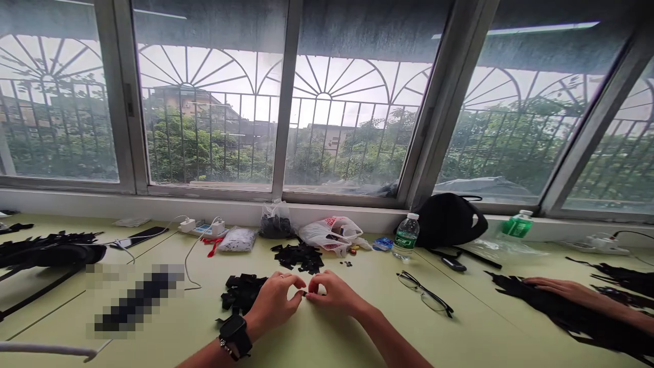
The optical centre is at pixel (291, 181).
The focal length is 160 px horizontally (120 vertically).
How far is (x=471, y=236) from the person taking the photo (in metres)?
0.683

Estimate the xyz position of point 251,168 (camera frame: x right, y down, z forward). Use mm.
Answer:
(-1658, -706, 6698)

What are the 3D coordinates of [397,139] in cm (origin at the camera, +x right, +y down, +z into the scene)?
(149.4, -75.6, 224.1)

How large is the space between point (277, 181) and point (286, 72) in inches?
23.69

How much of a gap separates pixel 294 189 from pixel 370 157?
1.473 metres

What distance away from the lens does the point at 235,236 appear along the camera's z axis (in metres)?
0.617

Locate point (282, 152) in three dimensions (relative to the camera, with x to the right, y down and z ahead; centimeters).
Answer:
(-4.0, -17.3, 74.8)

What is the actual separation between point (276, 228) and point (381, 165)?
1.720m

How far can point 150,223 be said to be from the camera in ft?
2.467

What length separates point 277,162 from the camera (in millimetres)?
762

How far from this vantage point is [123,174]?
32.02 inches

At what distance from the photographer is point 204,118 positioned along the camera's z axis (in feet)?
20.023

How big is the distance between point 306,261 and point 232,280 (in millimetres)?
234

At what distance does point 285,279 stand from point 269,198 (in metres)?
0.496

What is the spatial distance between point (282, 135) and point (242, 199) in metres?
0.462

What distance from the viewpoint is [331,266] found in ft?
1.762

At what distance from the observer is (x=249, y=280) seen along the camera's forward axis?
1.442 ft

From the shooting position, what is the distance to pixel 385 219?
2.654 feet
